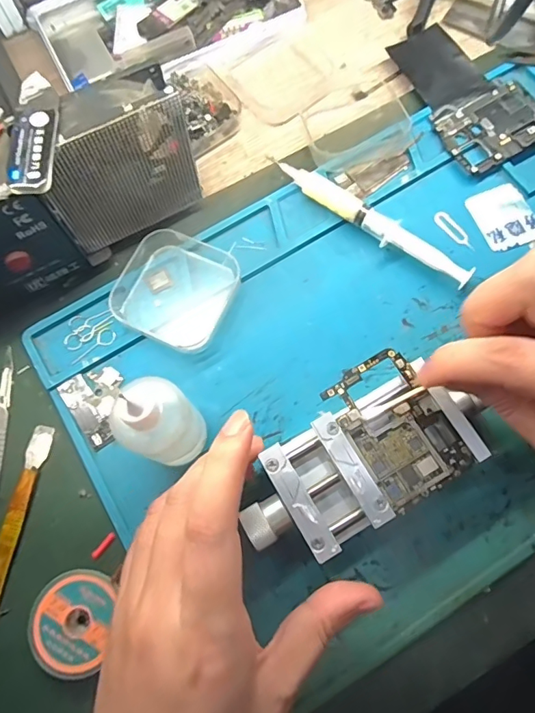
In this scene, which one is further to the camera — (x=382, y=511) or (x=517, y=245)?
(x=517, y=245)

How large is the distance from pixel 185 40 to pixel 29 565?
35.0 cm

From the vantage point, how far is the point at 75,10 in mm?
361

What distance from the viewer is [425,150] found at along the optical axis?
0.311 meters

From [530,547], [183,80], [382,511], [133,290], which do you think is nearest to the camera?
[382,511]

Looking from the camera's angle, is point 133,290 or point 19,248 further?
point 133,290

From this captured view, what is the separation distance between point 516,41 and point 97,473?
398mm

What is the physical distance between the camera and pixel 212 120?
0.320m

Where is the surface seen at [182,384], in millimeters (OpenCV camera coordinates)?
(-48, 16, 274)

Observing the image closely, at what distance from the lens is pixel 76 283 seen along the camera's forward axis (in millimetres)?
296

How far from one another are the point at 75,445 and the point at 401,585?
185 millimetres

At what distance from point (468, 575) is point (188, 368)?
0.594 ft

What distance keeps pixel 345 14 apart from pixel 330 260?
0.203m

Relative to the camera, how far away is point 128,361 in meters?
0.278

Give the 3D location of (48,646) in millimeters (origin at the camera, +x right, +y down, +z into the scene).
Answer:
(-103, 137, 227)

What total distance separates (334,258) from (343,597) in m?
0.186

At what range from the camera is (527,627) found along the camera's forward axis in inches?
9.22

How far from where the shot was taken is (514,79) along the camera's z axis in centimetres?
32.1

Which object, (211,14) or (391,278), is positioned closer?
(391,278)

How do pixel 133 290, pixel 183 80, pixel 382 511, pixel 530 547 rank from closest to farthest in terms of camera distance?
pixel 382 511
pixel 530 547
pixel 133 290
pixel 183 80

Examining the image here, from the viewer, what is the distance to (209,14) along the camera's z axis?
0.352 meters

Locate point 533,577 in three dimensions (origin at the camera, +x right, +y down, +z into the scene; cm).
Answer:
(13.3, 11.1, 24.2)

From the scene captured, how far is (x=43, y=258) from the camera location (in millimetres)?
264
